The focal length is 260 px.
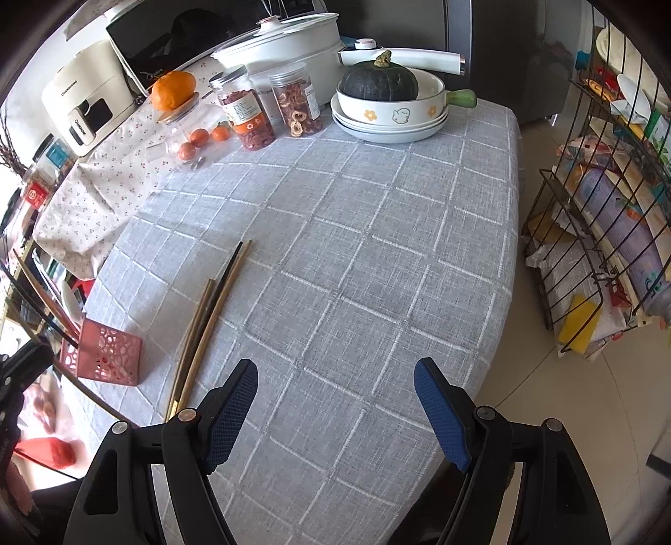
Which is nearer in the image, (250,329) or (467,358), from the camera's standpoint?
(467,358)

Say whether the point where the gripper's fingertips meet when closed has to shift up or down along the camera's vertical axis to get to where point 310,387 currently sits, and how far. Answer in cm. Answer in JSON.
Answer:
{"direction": "down", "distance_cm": 4.4}

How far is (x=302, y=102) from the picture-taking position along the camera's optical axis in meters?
0.30

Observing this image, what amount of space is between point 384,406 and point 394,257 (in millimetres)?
138

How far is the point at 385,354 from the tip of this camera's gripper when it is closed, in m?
0.09

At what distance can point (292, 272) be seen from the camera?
26.0cm

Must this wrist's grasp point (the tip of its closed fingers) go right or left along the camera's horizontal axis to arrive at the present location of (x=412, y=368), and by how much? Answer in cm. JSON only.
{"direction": "right", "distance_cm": 6.2}

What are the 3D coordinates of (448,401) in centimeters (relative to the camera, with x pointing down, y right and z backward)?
(3.9, 4.1, -8.3)

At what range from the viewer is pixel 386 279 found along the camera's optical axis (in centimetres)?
23.8

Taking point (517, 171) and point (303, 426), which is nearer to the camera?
point (303, 426)

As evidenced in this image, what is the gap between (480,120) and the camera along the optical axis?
30.0 centimetres

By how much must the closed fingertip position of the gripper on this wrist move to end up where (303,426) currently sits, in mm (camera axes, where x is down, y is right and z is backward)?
(76, -30, -72)

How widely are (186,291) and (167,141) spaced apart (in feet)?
0.93

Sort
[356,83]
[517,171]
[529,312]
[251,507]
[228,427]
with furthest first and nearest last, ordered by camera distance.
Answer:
[529,312] > [517,171] > [356,83] > [251,507] > [228,427]

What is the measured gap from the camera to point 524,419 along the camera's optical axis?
36.0cm

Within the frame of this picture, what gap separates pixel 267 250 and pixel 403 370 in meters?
0.19

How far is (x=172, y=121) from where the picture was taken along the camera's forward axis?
0.936 feet

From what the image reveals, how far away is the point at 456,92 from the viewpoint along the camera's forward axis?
24.3 cm

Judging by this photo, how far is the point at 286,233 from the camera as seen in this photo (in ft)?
0.92

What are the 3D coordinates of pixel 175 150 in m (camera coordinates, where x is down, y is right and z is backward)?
(-0.267, -0.297, -0.352)

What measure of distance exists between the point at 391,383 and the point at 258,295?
155 mm

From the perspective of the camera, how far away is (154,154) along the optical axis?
12.26 inches

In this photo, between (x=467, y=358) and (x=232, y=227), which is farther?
(x=232, y=227)

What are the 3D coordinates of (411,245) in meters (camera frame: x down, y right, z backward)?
(-0.049, 0.073, -0.245)

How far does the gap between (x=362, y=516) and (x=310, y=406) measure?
0.11 metres

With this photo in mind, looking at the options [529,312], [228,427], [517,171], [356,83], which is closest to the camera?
[228,427]

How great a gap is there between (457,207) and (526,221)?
302 millimetres
